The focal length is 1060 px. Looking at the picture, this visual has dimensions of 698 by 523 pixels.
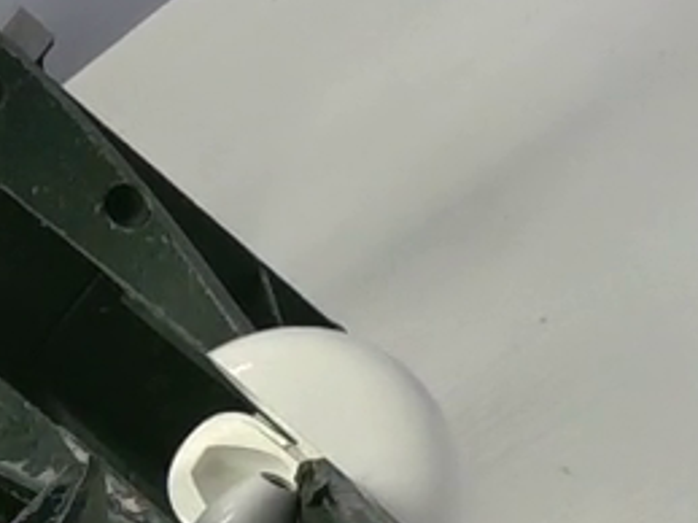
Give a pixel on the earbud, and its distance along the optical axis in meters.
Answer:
(238, 510), 0.137 meters

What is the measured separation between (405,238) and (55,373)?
31.8 cm

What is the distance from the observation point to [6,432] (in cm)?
17.6

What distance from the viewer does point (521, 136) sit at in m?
0.51

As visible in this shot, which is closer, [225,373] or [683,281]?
[225,373]

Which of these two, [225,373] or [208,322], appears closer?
[225,373]

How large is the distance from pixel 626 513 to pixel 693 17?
0.23 meters

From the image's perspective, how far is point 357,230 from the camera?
1.727 ft

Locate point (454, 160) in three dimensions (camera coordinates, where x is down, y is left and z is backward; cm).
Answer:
(-4.7, -4.9, -52.3)

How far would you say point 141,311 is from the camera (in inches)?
7.12

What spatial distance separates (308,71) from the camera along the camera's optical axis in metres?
0.59

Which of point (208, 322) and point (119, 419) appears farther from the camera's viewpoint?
point (119, 419)

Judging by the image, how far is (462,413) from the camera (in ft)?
1.49

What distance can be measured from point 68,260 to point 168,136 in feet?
1.38

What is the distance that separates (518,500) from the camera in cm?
42.6

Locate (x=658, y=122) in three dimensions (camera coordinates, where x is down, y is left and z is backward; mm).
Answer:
(-59, -133, -487)

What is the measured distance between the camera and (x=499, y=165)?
51.1 cm

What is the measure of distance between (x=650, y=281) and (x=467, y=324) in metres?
0.08
